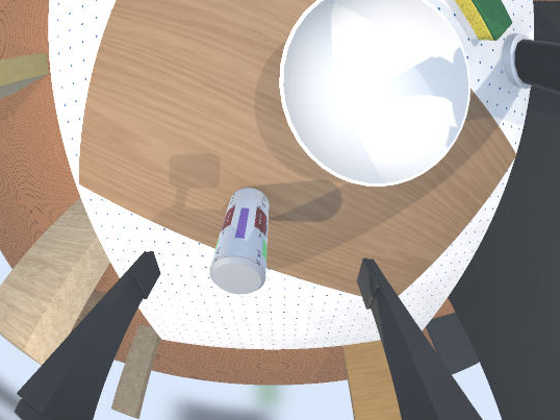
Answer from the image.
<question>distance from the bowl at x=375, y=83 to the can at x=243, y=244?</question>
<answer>Straight line: 227 mm.</answer>
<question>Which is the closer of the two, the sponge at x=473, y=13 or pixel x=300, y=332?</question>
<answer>I'd say the sponge at x=473, y=13.</answer>
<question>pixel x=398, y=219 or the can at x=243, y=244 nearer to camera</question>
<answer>The can at x=243, y=244 is nearer the lens.</answer>
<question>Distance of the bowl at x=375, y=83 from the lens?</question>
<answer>The depth is 234 mm.</answer>
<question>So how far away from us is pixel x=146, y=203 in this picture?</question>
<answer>Roughly 323 mm from the viewpoint.</answer>
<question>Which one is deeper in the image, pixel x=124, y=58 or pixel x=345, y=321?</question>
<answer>Looks like pixel x=345, y=321.</answer>
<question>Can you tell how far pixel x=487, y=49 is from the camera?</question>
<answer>That's 192 mm.</answer>
